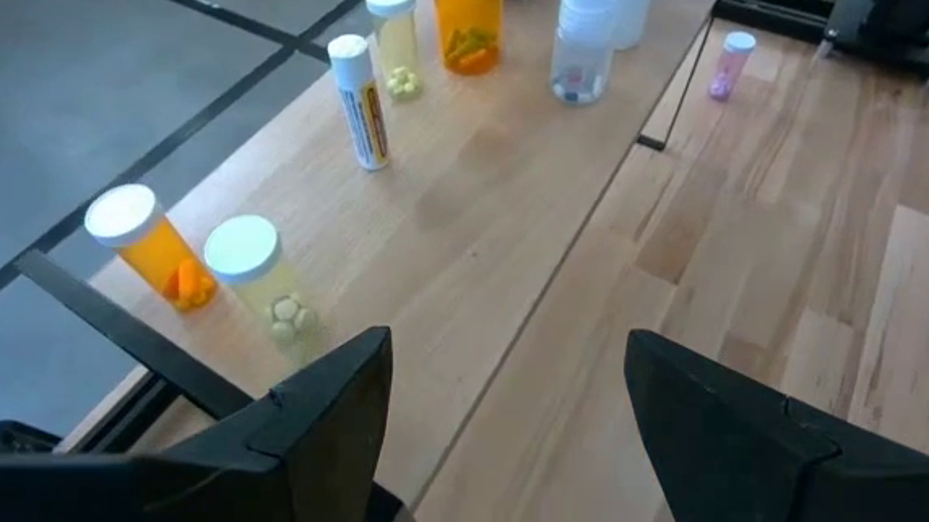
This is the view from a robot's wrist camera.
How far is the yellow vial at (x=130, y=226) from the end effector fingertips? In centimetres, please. 17.0
